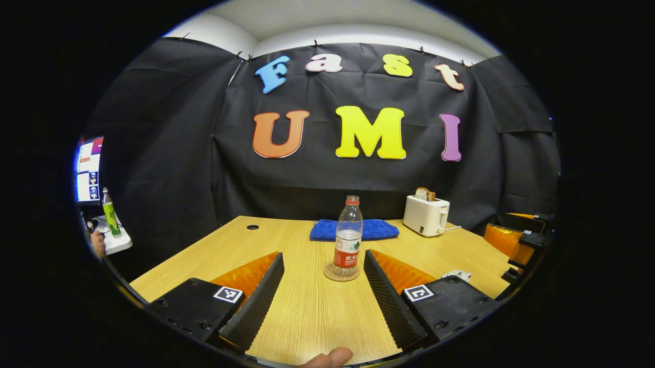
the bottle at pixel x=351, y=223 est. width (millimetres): 56
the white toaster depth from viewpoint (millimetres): 538
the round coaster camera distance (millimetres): 353
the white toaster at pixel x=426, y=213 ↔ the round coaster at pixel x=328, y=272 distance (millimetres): 444
